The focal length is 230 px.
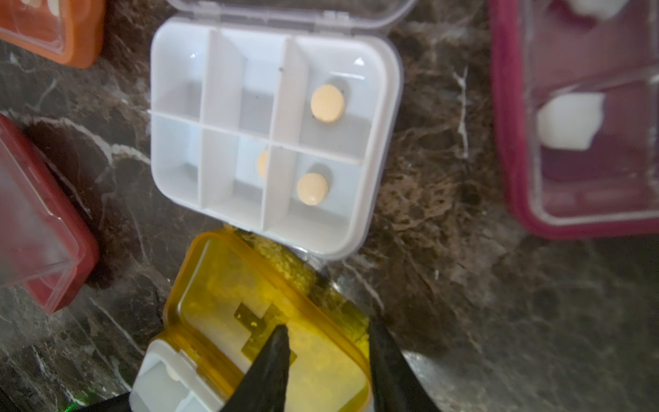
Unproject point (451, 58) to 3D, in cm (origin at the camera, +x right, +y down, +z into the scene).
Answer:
(3.8, -4.2, 7.1)

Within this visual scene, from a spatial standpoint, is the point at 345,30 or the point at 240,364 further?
the point at 240,364

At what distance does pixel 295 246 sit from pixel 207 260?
0.062 m

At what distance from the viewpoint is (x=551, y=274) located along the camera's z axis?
7.4 cm

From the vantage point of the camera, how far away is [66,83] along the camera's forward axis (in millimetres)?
130

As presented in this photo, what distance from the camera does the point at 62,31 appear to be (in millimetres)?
100

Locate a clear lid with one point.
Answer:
(302,10)

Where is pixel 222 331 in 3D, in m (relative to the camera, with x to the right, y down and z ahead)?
(-0.057, 0.063, 0.124)

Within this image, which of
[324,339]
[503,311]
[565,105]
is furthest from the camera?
[324,339]

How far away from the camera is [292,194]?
0.090m

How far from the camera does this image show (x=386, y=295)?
0.092 meters

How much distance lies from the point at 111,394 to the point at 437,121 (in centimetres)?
28.2

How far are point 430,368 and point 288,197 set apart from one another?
0.085 metres

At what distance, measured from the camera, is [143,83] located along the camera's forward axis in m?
0.112

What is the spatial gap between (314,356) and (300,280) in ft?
0.117

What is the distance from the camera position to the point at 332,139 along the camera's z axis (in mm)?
82

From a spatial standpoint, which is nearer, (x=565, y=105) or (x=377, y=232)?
(x=565, y=105)

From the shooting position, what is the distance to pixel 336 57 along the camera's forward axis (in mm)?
70
